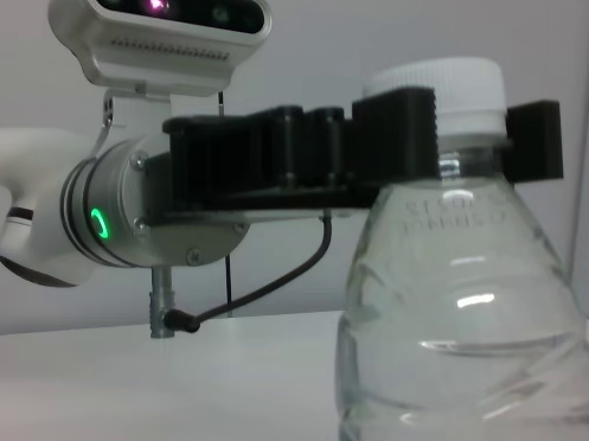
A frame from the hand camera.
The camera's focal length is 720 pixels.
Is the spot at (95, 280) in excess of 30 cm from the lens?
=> Yes
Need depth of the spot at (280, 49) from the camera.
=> 67 cm
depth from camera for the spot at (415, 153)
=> 10 cm
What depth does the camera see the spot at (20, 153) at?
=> 36 cm
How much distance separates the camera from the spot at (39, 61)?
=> 65 cm
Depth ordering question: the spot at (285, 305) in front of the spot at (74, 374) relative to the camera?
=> No
